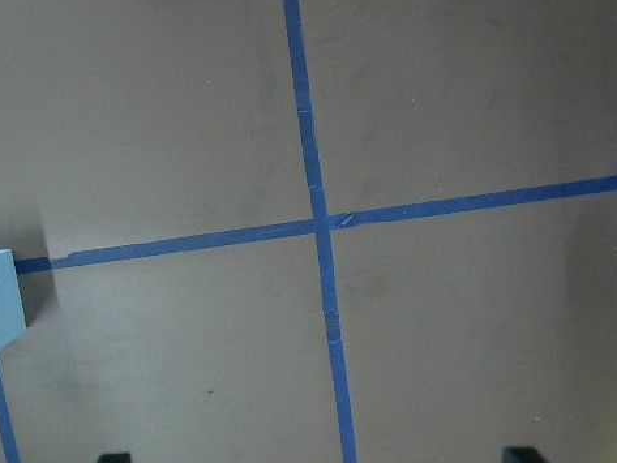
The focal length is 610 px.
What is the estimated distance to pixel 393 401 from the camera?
1.439ft

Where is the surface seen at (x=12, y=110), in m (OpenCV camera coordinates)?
(-0.198, -0.081, 0.397)

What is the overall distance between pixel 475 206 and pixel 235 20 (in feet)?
0.665

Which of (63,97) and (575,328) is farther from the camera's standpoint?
(575,328)

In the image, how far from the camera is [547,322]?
0.436 meters

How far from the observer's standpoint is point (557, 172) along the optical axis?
0.421m

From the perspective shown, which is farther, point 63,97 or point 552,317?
point 552,317

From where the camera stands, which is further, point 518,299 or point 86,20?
point 518,299

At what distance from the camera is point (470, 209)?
1.382 ft

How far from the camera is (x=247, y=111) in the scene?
0.404m

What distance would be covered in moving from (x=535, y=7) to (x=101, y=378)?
0.388 m

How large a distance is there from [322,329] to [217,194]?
4.72 inches

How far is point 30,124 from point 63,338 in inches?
5.92

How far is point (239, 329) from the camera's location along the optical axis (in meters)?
0.425

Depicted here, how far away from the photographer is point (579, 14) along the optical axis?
0.406m

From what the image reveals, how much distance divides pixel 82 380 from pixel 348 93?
0.901ft

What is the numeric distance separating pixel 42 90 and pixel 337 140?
0.654 feet

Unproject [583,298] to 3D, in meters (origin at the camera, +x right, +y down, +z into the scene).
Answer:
(0.191, 0.046, 0.434)

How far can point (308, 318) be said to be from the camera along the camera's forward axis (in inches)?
16.80

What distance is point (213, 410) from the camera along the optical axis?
1.421 feet

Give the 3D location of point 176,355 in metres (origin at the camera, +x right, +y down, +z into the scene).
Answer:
(-0.094, 0.088, 0.426)
